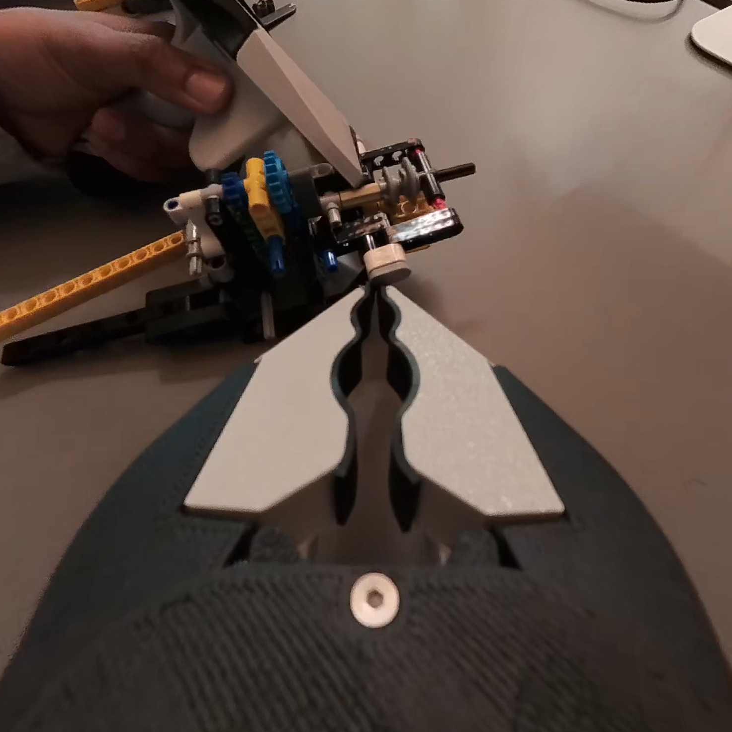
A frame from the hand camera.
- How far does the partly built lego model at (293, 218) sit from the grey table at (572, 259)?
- The distance is about 14.4cm.
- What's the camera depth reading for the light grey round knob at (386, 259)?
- Roughly 13.9cm.
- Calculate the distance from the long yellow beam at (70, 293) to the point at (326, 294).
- Around 11.0cm, point to point.
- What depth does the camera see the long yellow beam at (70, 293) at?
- About 17.4cm from the camera.
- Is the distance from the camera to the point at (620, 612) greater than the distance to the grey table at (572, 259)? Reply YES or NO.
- NO
